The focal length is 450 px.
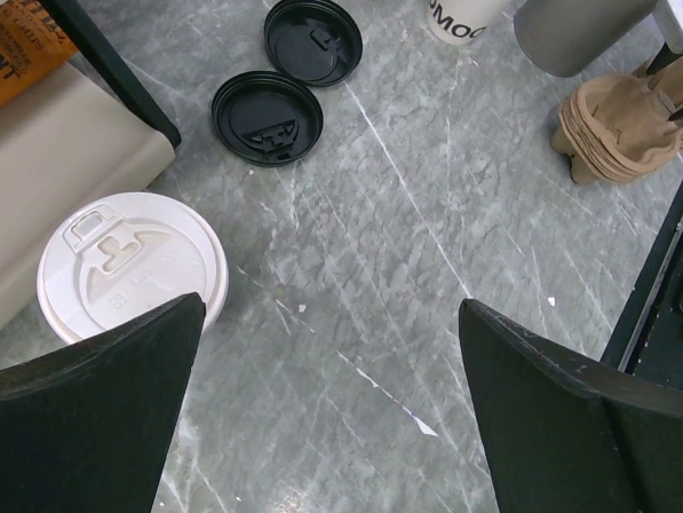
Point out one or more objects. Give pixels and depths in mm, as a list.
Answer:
- lidded white cup (130, 263): 224 mm

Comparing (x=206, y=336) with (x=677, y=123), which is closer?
(x=206, y=336)

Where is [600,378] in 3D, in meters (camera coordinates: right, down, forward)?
(0.049, 0.023, 0.083)

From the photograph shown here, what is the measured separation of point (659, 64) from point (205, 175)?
1.449ft

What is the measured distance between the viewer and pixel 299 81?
1.291ft

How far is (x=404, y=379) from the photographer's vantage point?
0.368 m

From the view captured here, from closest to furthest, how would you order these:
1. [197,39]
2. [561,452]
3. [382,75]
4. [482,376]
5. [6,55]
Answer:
[561,452], [482,376], [6,55], [197,39], [382,75]

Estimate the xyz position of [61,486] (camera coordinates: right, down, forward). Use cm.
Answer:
(-4.9, 4.0, 7.9)

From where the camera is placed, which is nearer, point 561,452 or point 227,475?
point 561,452

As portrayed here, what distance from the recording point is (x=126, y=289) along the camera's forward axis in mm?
221

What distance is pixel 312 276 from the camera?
36.9 cm

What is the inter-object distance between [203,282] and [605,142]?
15.47 inches

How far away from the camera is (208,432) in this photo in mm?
318

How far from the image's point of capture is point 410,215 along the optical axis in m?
0.409

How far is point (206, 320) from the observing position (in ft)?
0.757

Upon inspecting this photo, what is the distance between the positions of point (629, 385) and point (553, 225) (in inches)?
16.21

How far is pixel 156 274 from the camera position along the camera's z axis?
0.743ft

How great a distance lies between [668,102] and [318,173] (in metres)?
0.401
